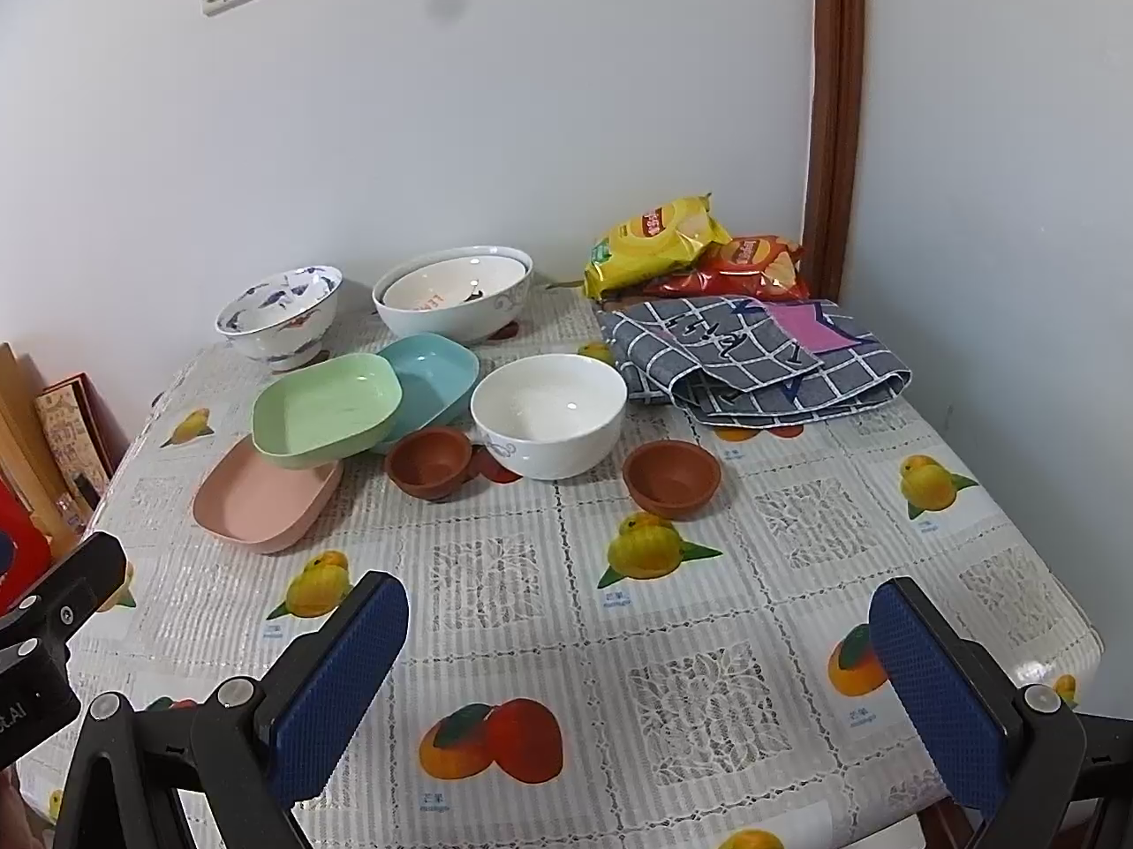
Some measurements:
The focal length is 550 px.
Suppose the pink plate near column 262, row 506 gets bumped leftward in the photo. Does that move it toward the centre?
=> no
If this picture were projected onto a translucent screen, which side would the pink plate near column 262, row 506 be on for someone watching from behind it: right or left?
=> right
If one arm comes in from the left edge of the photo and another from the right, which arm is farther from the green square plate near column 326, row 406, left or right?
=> right
